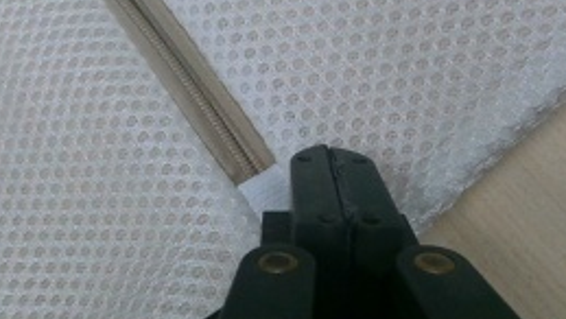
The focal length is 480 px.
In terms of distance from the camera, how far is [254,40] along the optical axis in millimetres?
119

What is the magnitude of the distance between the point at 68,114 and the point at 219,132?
0.04 meters

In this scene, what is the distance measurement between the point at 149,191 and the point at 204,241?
0.02 meters

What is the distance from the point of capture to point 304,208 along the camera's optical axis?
0.08 meters

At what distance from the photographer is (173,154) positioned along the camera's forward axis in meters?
0.12

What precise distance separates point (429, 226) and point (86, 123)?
9.0cm

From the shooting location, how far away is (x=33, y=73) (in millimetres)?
131

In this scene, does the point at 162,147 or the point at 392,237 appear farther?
the point at 162,147

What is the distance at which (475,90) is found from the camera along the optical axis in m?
0.11

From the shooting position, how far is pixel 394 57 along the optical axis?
111 millimetres

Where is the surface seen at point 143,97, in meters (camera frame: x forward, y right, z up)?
(0.123, -0.036, 0.016)

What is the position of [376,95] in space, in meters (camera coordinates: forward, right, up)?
(0.111, 0.022, 0.015)

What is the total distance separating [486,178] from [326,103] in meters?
0.04

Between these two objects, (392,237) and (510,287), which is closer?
(392,237)

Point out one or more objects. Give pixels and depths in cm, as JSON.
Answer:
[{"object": "zipper", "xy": [154, 38], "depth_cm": 12.5}]

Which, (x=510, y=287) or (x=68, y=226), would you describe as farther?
(x=68, y=226)

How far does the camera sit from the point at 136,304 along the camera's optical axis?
117 millimetres

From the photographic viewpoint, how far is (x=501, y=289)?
0.10 m
